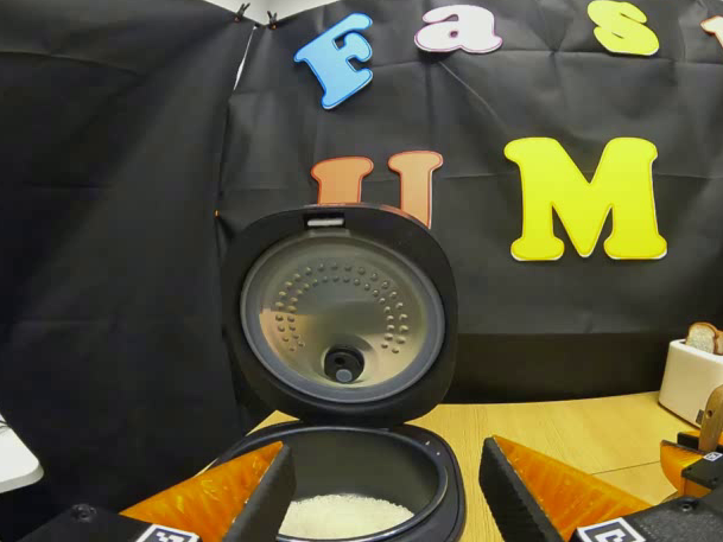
Need depth of pixel [75, 201] from the camera.
1: 25.2 inches
2: 39.2 inches
-> 1
distance from camera to pixel [515, 176]?
1: 97.6 inches
2: 14.0 inches
3: 51.0 inches
4: 26.7 inches
-> 4
Work out how far pixel [362, 139] is from the camera's viewpoint.
1: 53.6 inches
2: 32.3 inches
3: 19.5 inches
-> 2
Pixel [460, 62] from pixel [75, 201], distance?
1: 172.0 inches
2: 16.7 inches
3: 79.1 inches
4: 36.4 inches
-> 4
i need the depth for pixel [460, 62]
1: 28.5 inches
2: 19.8 inches
-> 1
I'm trying to tell which is farther from the camera, pixel [323, 440] or pixel [505, 304].
1: pixel [323, 440]
2: pixel [505, 304]
-> 2
What's the distance from my viewpoint to pixel [308, 320]?
1: 7.2 inches
2: 24.2 inches
3: 13.2 inches
-> 3
